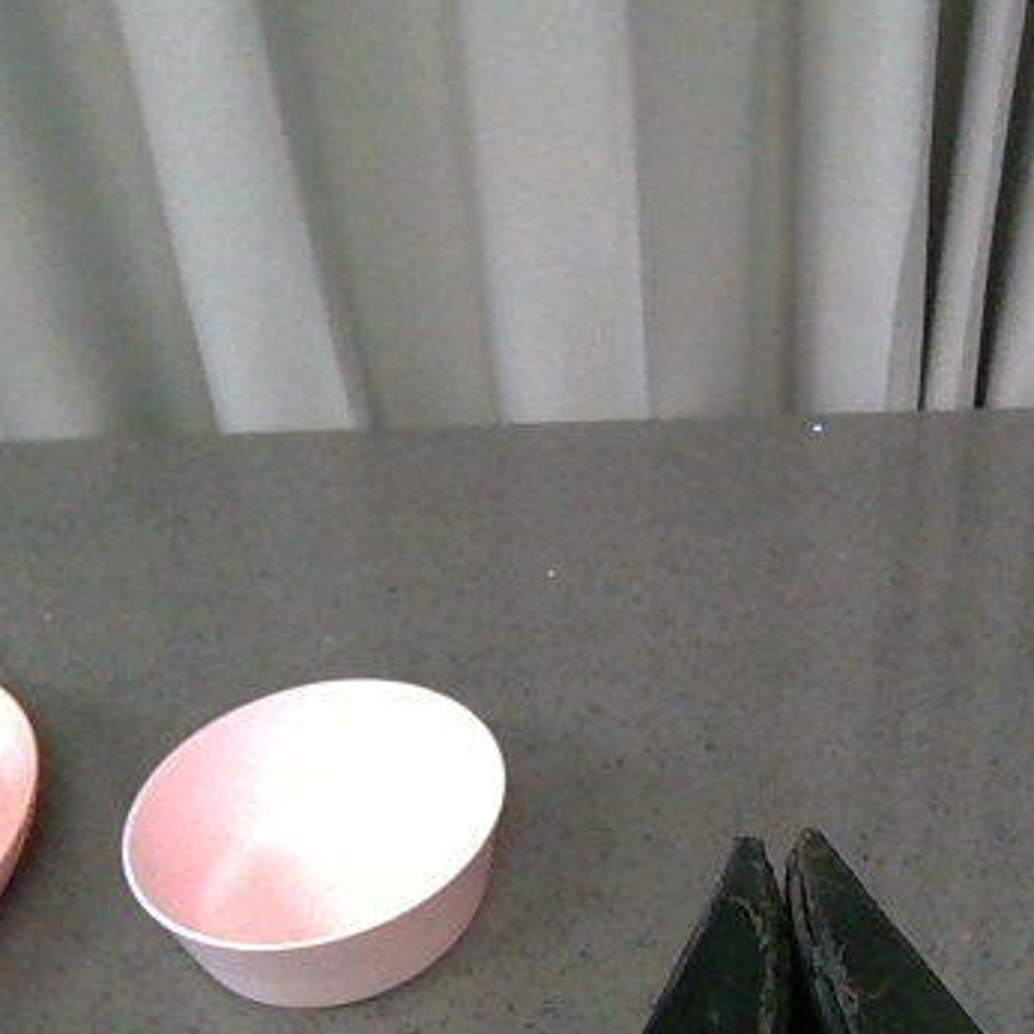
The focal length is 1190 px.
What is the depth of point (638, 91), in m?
0.626
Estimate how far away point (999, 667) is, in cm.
52.2
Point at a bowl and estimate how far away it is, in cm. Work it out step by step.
Location: (309, 841)
Endpoints: (198, 958), (461, 706)
Size in pixels = sqrt((461 - 198)^2 + (958 - 706)^2) = 364 px
Actual size: about 12.2 cm
Depth = focal length * actual size / size in pixels = 1190 * 12.2 / 364 = 39.9 cm
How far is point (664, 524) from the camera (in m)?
0.634
